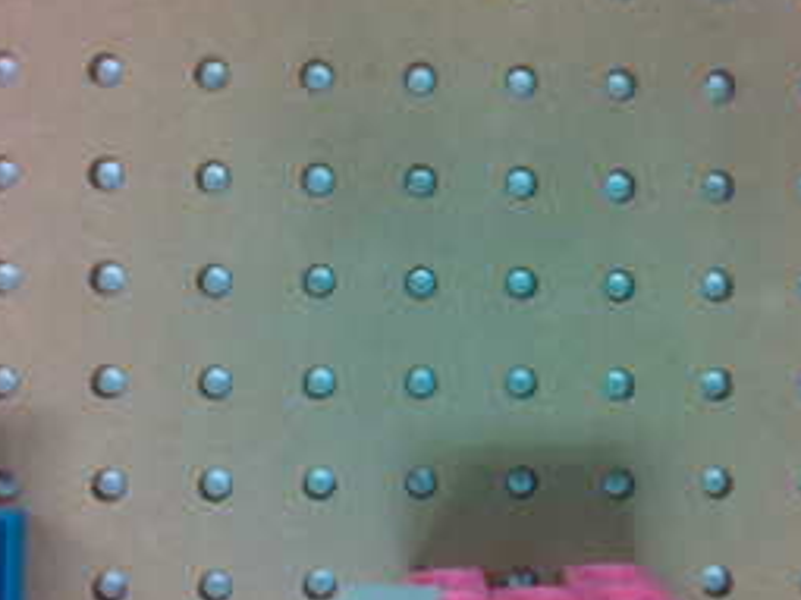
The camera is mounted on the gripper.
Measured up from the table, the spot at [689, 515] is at 0 millimeters.
